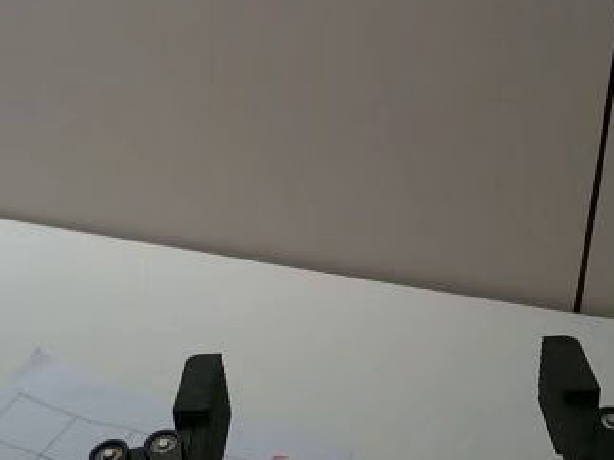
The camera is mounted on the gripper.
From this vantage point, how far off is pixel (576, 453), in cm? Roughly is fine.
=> 15
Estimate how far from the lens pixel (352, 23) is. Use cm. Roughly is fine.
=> 50
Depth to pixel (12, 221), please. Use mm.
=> 664
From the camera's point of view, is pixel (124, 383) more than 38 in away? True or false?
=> False
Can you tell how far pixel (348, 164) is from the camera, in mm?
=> 545
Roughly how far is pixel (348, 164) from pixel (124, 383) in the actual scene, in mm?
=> 212
